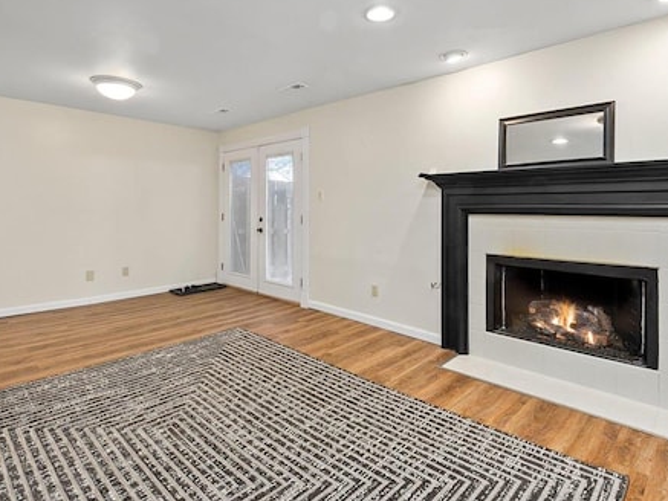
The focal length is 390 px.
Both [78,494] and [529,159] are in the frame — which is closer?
[78,494]

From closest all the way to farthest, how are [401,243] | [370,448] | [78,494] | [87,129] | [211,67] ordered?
[78,494] < [370,448] < [211,67] < [401,243] < [87,129]

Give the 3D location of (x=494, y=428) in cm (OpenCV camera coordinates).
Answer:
(86, 95, 220)

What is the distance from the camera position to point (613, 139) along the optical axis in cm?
254

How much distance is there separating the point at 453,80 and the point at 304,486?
122 inches

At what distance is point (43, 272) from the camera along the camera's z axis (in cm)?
441

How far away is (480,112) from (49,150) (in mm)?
4564

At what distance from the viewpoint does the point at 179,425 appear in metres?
2.16

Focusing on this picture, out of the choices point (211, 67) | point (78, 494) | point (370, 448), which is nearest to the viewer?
point (78, 494)

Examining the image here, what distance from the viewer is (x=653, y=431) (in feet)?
7.18

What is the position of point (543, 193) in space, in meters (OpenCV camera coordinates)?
(1.46, -0.41, 2.77)

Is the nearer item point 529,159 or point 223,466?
point 223,466

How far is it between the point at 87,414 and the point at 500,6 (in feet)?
10.8

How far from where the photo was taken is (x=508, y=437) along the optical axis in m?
2.12

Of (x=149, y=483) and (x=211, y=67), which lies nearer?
(x=149, y=483)

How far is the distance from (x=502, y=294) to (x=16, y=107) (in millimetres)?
5183

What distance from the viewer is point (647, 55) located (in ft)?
7.83

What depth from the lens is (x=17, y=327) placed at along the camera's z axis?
3812 mm

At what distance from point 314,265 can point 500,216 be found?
2.23 m

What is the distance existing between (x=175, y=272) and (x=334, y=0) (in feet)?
14.7

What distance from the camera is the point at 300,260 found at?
4786 mm

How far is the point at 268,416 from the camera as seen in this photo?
7.46 ft

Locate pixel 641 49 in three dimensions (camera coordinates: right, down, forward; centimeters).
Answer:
(188, -124, 240)
